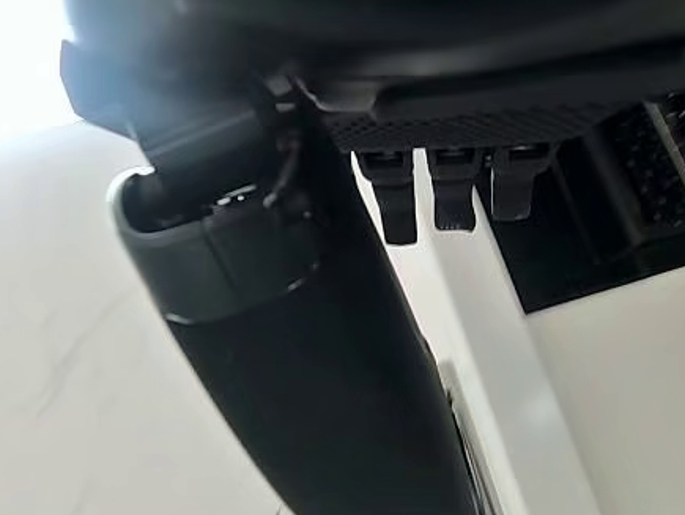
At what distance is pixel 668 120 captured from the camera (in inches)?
15.61

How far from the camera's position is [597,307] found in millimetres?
339

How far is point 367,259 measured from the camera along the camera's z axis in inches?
2.84

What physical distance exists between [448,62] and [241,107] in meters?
0.025

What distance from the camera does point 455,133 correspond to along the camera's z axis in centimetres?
6.9

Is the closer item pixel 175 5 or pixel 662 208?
pixel 175 5

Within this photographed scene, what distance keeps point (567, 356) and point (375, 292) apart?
0.308m

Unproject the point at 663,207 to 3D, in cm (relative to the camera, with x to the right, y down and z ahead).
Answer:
(26.2, -4.1, 36.5)

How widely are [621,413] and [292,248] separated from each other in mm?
340

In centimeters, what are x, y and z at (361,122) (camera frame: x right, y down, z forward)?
(0.3, -1.9, 6.7)

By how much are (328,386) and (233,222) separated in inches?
1.14

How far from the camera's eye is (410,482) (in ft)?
0.274

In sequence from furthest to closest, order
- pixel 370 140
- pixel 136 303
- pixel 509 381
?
pixel 136 303 → pixel 509 381 → pixel 370 140

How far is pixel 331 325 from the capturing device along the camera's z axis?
7.0 centimetres

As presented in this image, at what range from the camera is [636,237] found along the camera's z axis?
35.5 cm

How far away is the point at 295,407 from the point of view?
0.245 ft

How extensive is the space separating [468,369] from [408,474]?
236 millimetres

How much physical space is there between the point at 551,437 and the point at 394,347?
26.4 cm

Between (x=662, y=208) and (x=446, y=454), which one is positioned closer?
(x=446, y=454)

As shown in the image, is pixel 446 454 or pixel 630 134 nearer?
pixel 446 454

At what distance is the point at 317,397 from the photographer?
0.074 m

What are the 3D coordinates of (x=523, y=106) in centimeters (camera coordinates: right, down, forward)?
(2.3, -1.9, 5.9)

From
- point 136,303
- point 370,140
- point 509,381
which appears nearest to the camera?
point 370,140
